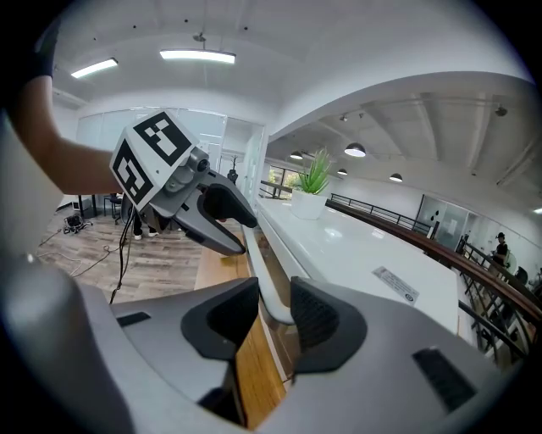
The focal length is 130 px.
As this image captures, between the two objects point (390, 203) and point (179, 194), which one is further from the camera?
point (390, 203)

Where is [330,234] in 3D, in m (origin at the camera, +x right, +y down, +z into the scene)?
(0.083, 0.028, 0.179)

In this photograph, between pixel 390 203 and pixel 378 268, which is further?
pixel 390 203

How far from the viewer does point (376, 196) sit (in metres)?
4.635

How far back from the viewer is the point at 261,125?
268.3cm

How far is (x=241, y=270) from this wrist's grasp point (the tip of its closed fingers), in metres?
0.369

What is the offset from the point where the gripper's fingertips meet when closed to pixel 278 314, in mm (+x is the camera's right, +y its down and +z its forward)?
(10, 36, -8)

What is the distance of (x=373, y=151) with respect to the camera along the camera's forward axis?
12.842 ft

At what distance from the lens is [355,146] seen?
2.411m

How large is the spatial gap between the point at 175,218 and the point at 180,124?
0.109 metres

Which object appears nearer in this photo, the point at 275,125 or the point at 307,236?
the point at 307,236

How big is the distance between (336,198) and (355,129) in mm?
3935

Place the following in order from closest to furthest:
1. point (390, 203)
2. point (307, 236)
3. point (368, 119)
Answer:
point (307, 236) < point (368, 119) < point (390, 203)

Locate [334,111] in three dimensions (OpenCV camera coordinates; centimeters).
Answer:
(76.1, -132.8, 128.6)

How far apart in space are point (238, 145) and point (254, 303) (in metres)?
4.689

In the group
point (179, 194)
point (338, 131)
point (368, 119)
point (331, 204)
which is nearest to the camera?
point (179, 194)

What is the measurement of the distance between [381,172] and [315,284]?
6289mm

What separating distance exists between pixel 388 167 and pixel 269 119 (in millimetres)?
4874

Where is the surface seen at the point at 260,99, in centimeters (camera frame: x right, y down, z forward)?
(-32.7, -267.1, 235.7)

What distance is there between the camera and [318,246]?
0.461 feet

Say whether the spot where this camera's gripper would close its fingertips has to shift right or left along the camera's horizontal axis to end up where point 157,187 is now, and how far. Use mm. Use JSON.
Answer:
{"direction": "left", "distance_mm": 89}

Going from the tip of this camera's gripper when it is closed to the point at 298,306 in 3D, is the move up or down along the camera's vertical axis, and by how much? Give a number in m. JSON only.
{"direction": "down", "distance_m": 0.020}

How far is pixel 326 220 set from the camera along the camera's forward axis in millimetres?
246

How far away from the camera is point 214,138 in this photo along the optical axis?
7.948ft

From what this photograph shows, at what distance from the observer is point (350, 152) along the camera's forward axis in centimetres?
264.8

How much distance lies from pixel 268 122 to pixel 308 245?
338.3 cm

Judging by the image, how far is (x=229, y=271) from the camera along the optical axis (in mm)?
413
